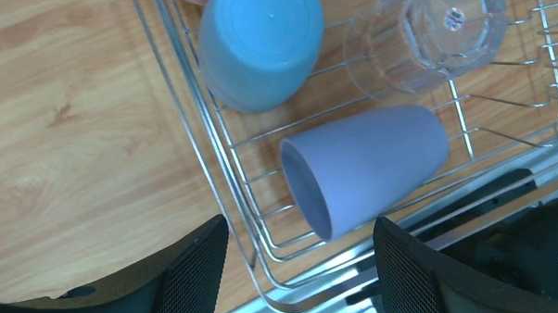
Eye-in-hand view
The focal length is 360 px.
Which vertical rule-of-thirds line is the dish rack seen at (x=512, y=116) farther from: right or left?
left
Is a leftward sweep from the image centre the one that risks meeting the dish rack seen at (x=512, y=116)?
no
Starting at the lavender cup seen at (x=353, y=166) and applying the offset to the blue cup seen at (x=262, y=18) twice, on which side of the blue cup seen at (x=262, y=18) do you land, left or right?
left
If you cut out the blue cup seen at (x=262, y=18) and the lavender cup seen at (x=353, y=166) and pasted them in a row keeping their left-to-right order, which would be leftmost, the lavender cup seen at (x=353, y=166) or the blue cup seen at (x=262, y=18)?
the blue cup
